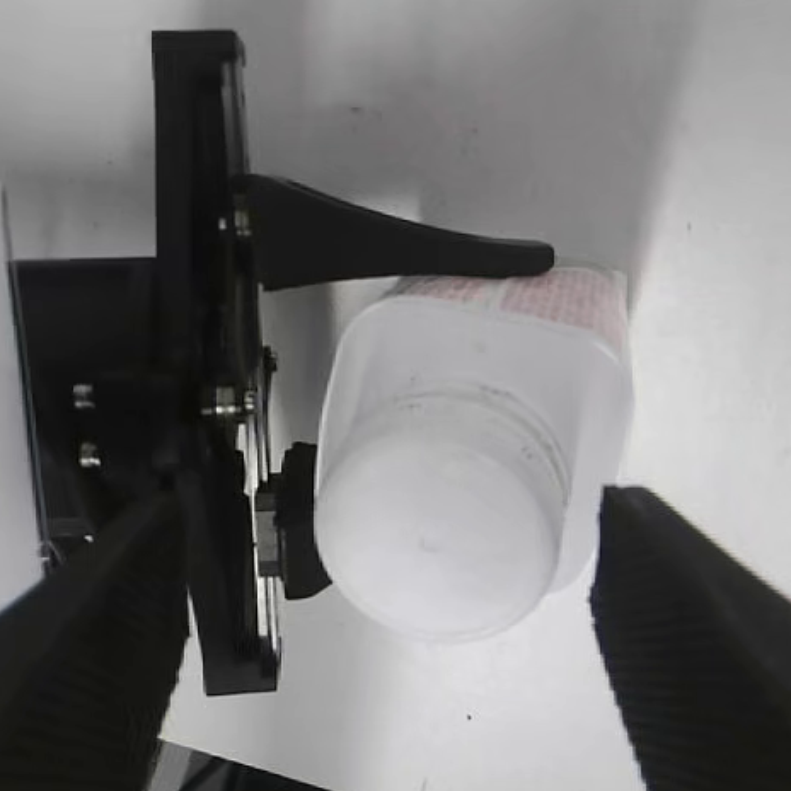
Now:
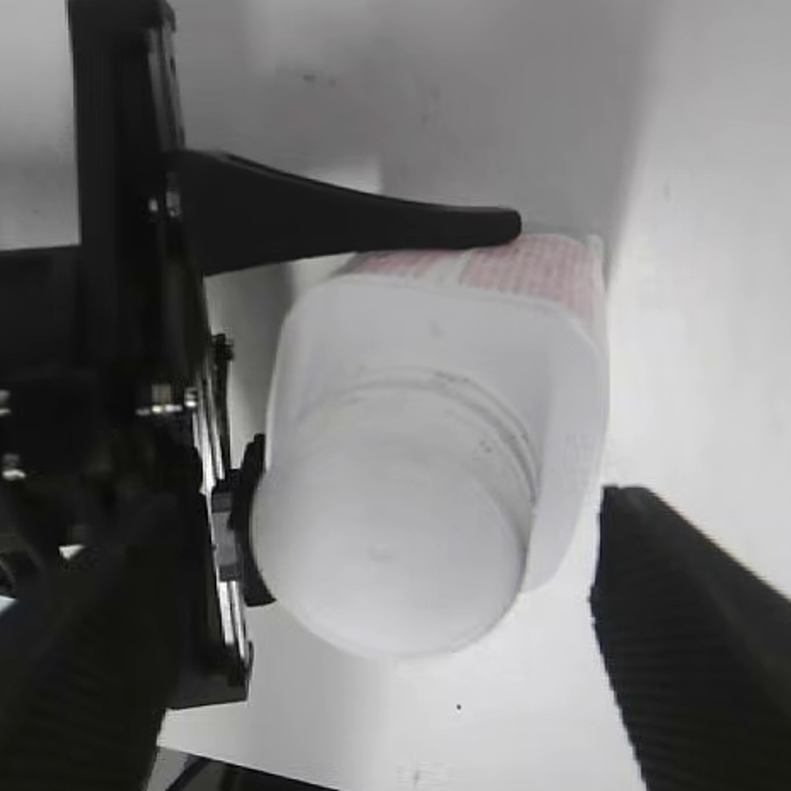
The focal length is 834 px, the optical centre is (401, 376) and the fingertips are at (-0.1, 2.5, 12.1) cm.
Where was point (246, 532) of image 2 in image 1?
[307, 522]
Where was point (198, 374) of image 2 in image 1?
[251, 381]
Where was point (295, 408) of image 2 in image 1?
[351, 413]
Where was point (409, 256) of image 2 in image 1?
[455, 282]
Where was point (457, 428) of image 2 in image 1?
[501, 436]
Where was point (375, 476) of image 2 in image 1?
[429, 472]
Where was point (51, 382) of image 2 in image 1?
[132, 379]
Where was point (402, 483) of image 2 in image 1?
[452, 480]
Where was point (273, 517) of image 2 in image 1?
[334, 508]
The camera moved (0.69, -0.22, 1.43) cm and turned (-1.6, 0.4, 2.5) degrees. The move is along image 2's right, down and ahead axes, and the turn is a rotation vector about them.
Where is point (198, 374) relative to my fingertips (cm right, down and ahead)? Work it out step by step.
Match in image 1: (251, 381)
Lens distortion: small
Without the rotation = (251, 381) rotated by (1.6, -0.4, -2.5) degrees = (245, 364)
Shift in x = 245 - 198 = 47 px
Pixels from centre = 245 - 401 = -156 px
Depth = (focal length * move right - pixels from centre * move ahead) / shift = (834 * 0.69 - (-156) * 1.43) / 47 = (575.46 - (-223.08)) / 47 = 798.54 / 47 = 17.0 cm
Right of the camera = (x - centre x) * depth / focal length = (198 - 401) * 17.0 / 834 = -4.1 cm
Down from the camera = (y - centre y) * depth / focal length = (374 - 376) * 17.0 / 834 = 0.0 cm
From the fingertips = (right, down, depth) - fingertips = (-4.1, 0.0, 17.0) - (-0.1, 2.5, 12.1) = (-4.0, -2.5, 4.9) cm
If I closed now, would that point be between the fingertips? no
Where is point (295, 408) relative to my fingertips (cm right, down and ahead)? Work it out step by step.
Match in image 1: (351, 413)
Lens distortion: small
Without the rotation = (351, 413) rotated by (1.6, -0.4, -2.5) degrees = (346, 392)
Shift in x = 346 - 295 = 51 px
Pixels from centre = 346 - 401 = -55 px
Depth = (focal length * move right - pixels from centre * move ahead) / shift = (834 * 0.69 - (-55) * 1.43) / 51 = (575.46 - (-78.65)) / 51 = 654.11 / 51 = 12.8 cm
Right of the camera = (x - centre x) * depth / focal length = (295 - 401) * 12.8 / 834 = -1.6 cm
Down from the camera = (y - centre y) * depth / focal length = (408 - 376) * 12.8 / 834 = 0.5 cm
From the fingertips = (right, down, depth) - fingertips = (-1.6, 0.5, 12.8) - (-0.1, 2.5, 12.1) = (-1.5, -2.0, 0.7) cm
If I closed now, would that point be between the fingertips? no
